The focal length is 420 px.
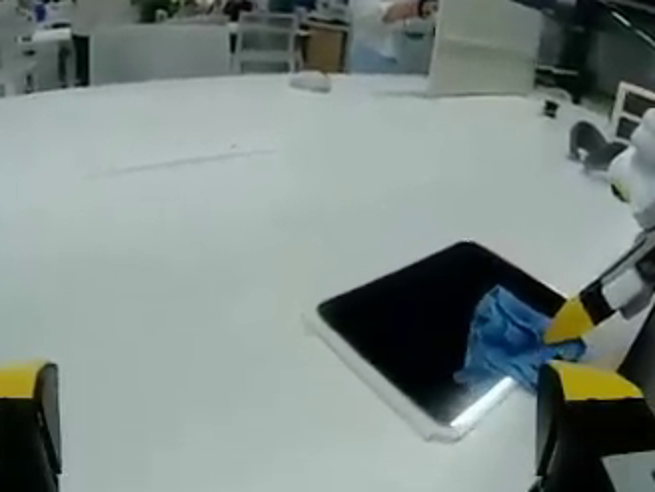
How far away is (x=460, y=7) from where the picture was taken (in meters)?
1.136

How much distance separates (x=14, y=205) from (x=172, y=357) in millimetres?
401

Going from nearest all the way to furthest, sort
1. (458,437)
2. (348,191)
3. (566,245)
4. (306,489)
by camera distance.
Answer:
(306,489), (458,437), (566,245), (348,191)

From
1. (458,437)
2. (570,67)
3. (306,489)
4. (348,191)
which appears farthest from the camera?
(570,67)

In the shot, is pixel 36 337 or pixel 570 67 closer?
pixel 36 337

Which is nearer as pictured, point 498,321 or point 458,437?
point 458,437

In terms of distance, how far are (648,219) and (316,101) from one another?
0.961m

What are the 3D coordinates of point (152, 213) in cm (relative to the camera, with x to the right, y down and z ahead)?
(-22.1, -3.9, 50.4)

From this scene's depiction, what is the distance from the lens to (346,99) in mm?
1139

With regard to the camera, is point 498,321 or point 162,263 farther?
point 162,263

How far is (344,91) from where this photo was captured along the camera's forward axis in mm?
1245

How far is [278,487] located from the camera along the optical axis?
0.761ft

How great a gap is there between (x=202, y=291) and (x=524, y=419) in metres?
0.303

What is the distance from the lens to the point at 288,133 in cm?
82.2

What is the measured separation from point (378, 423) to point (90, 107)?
1056mm

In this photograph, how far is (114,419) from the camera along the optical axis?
0.254m

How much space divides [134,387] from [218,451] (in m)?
0.085

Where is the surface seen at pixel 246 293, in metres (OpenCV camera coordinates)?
(-0.075, 0.045, 0.392)

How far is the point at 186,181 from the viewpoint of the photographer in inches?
23.26

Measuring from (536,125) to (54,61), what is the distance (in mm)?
2767

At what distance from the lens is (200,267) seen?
0.420m

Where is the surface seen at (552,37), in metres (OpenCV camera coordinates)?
(1.350, -1.165, 2.007)

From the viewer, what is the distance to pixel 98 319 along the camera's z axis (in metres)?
0.336
